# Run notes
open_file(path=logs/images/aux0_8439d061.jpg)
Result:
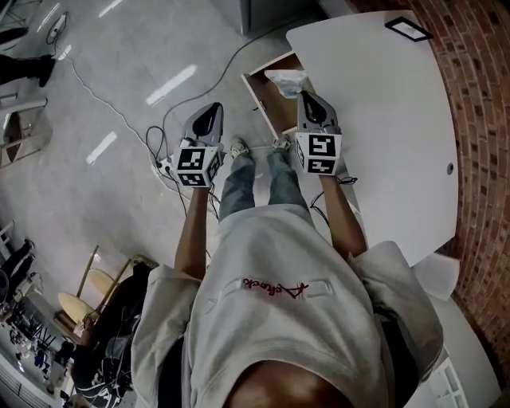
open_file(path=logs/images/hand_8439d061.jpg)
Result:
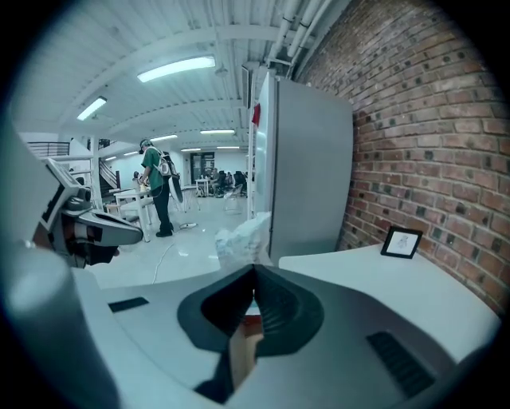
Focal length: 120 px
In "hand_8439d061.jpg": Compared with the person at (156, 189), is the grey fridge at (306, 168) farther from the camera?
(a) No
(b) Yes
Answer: (a)
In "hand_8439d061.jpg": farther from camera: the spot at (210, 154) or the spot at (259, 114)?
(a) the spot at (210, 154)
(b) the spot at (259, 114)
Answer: (a)
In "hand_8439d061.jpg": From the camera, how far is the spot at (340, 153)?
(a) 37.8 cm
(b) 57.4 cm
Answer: (b)
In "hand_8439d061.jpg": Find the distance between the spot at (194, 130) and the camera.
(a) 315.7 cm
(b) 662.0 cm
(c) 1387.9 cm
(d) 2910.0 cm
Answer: (a)
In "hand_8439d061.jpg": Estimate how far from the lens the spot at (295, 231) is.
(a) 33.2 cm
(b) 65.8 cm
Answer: (b)
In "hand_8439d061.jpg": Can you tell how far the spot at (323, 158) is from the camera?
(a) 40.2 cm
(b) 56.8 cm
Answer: (b)
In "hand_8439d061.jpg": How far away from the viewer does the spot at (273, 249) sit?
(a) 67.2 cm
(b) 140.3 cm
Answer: (a)
